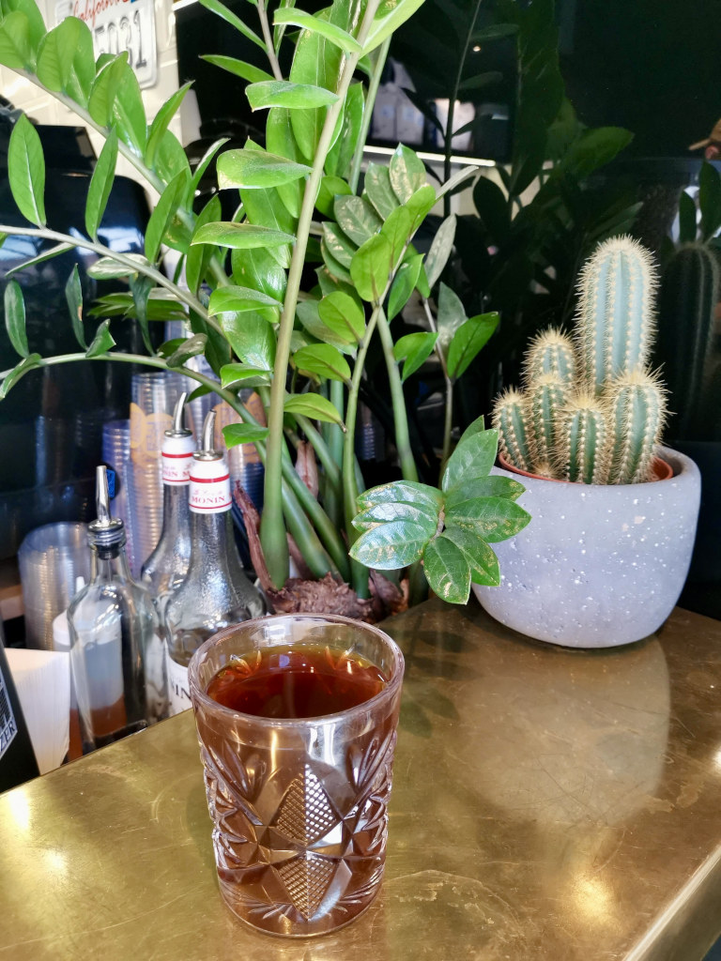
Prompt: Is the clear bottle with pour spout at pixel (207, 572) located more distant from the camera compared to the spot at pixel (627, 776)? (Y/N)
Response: Y.

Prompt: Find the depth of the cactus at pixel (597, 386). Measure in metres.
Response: 0.644 m.

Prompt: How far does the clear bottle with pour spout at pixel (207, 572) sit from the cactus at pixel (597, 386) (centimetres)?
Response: 28.3 cm.

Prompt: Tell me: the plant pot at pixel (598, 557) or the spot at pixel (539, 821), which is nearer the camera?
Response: The spot at pixel (539, 821).

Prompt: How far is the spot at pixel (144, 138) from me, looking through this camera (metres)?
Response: 0.601 m.

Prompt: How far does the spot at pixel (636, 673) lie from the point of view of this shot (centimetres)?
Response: 60.1 cm.

